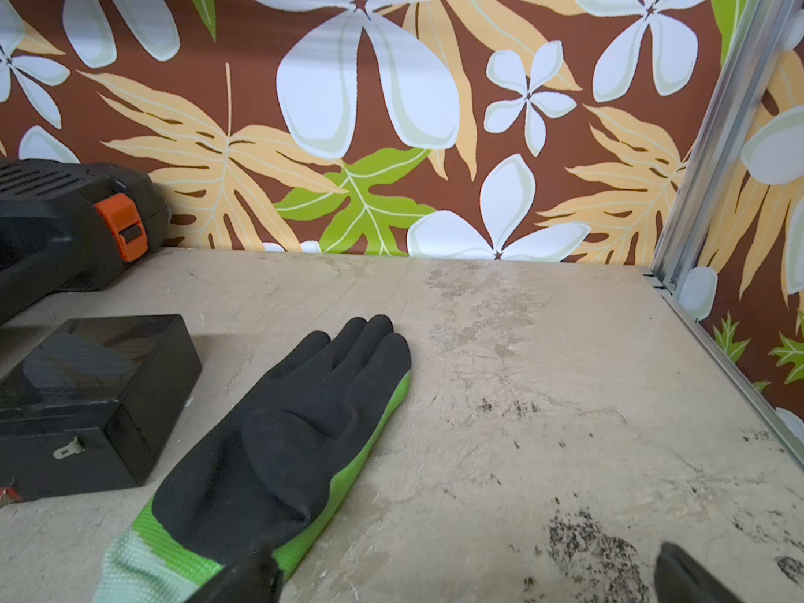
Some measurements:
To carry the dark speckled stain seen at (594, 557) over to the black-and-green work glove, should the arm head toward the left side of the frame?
Yes

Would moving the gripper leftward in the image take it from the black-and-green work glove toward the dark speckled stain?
No

